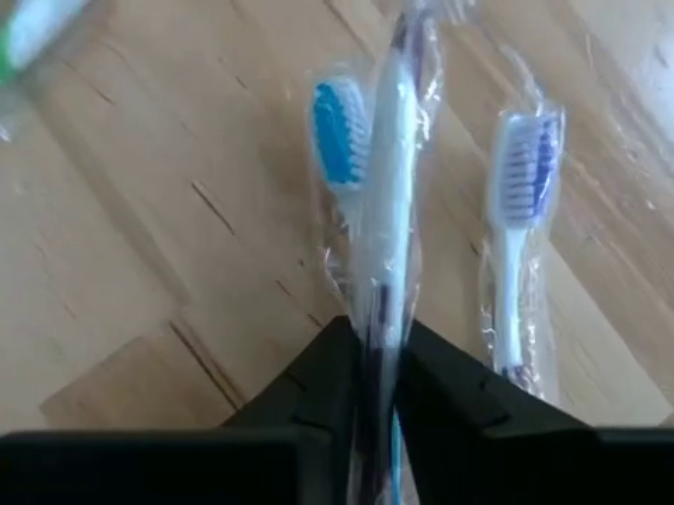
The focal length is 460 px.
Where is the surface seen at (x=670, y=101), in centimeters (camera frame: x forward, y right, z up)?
(13.6, 10.1, 4.6)

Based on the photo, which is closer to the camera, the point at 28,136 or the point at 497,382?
the point at 497,382

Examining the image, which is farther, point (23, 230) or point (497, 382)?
point (23, 230)

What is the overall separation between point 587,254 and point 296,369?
0.093m

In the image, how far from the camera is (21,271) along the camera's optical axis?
0.108 meters

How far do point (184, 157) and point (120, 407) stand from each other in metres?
0.063

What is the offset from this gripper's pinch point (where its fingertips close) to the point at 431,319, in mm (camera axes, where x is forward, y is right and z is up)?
(8, 14, 1)

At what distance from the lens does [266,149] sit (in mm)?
119

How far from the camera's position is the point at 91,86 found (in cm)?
11.7

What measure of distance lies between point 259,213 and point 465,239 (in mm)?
55

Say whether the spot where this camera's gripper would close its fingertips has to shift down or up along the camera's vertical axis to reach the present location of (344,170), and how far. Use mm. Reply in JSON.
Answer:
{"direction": "up", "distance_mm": 38}

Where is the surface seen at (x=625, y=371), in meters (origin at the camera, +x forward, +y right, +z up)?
(0.121, 0.077, -0.032)

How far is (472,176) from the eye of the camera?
125 millimetres

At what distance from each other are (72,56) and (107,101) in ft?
0.052

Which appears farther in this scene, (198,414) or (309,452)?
(198,414)

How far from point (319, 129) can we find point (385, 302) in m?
0.045

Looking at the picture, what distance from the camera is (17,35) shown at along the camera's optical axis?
0.114 meters

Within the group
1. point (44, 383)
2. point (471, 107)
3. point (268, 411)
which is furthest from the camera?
point (471, 107)

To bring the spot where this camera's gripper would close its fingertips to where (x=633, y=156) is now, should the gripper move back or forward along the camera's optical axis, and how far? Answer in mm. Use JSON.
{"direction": "forward", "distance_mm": 23}

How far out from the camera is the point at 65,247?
110mm

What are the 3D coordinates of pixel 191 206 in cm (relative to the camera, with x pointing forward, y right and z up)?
(11.5, -3.7, 1.2)

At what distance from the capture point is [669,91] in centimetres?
13.7

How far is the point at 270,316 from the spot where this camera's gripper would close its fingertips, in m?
0.027

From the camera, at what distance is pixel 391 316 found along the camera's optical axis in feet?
0.294

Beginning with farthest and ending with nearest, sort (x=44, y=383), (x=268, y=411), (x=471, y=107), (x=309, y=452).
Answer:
(x=471, y=107) → (x=44, y=383) → (x=268, y=411) → (x=309, y=452)

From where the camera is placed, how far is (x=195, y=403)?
10.8cm
